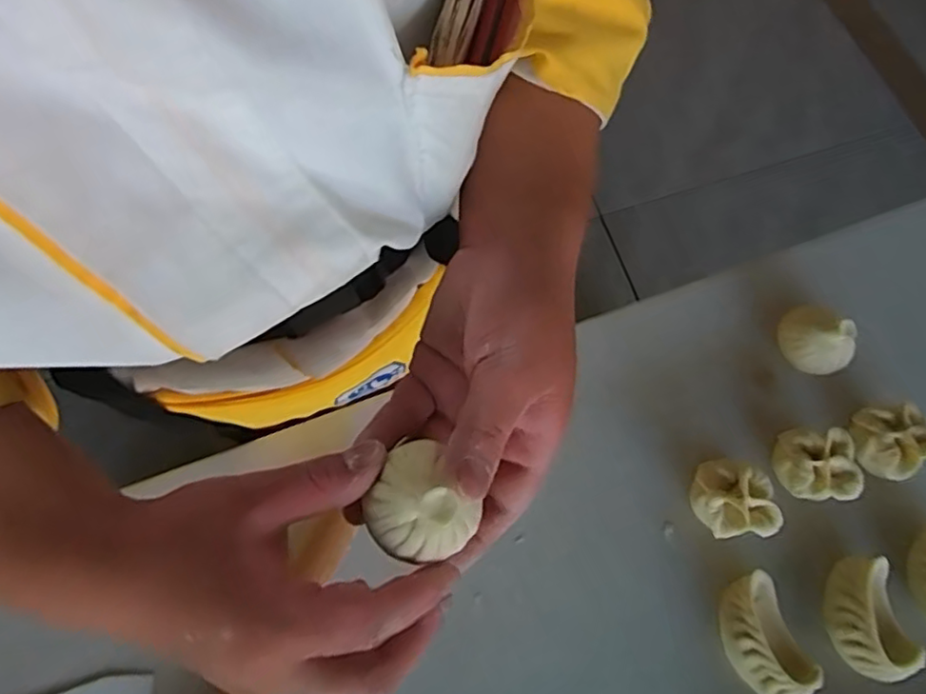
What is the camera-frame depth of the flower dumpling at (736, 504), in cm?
40.3
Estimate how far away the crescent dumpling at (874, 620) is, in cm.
37.7
